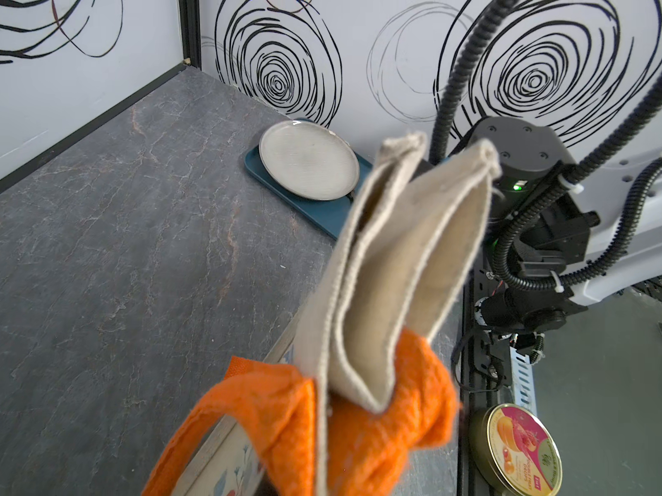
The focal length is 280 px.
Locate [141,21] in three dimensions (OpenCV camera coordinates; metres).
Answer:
(-0.353, -0.394, 0.493)

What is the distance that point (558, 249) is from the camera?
26.7cm

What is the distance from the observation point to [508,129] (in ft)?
0.729

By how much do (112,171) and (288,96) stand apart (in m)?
0.418

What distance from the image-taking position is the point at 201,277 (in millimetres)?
383

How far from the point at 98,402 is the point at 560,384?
2.224 ft

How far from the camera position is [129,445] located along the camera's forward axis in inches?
10.63

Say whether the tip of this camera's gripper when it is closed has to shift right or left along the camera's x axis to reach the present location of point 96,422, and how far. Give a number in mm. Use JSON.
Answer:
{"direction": "left", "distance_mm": 238}

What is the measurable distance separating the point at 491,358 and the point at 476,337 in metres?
0.036

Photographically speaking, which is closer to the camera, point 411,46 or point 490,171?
point 490,171

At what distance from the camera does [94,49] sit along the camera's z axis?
0.433m

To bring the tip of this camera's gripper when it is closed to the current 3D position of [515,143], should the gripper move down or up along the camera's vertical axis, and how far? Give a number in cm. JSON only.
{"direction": "up", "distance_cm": 12.2}

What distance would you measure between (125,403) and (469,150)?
0.383 m

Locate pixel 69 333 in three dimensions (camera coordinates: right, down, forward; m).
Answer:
(-0.302, 0.093, 0.297)

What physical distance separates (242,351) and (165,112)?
0.457 m

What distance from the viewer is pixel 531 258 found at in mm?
266

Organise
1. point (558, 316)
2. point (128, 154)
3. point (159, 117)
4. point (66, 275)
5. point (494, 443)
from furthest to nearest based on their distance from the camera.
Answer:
point (159, 117), point (128, 154), point (558, 316), point (494, 443), point (66, 275)

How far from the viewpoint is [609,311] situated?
64.8cm

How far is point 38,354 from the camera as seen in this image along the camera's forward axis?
0.279m

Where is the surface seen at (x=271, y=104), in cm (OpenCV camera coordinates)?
(-15.2, -33.9, 69.3)

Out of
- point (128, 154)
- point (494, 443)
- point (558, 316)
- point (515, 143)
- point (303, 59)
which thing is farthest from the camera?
point (303, 59)

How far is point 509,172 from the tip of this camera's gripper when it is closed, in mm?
193

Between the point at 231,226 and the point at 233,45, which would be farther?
the point at 233,45

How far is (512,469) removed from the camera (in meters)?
0.356

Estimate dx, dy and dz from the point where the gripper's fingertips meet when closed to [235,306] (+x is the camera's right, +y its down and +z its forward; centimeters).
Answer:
(-12.8, 2.6, 28.6)

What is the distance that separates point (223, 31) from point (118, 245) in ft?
1.695

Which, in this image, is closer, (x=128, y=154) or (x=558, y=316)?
(x=558, y=316)
